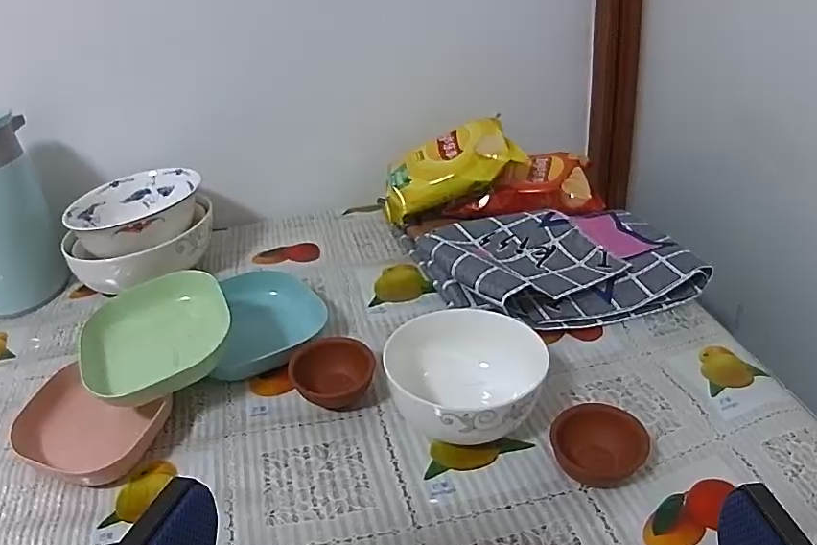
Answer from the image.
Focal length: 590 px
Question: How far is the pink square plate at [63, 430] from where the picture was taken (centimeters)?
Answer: 41.7

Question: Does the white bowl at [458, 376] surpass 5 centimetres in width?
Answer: Yes

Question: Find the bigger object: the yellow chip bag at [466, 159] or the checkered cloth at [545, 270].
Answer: checkered cloth

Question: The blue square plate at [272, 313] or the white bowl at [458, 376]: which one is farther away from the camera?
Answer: blue square plate

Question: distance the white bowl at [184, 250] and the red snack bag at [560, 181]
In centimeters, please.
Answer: 45.1

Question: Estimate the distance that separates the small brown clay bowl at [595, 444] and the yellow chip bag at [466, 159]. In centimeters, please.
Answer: 40.5

